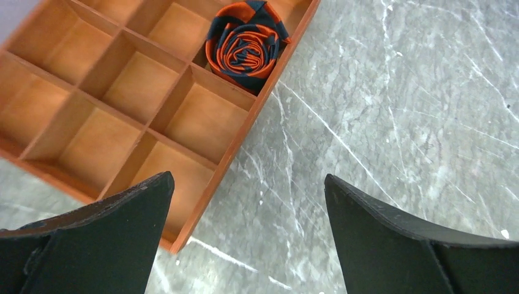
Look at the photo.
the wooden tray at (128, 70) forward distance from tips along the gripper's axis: 194 millimeters
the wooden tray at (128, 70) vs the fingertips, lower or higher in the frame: higher
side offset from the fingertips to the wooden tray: 155 millimeters to the left
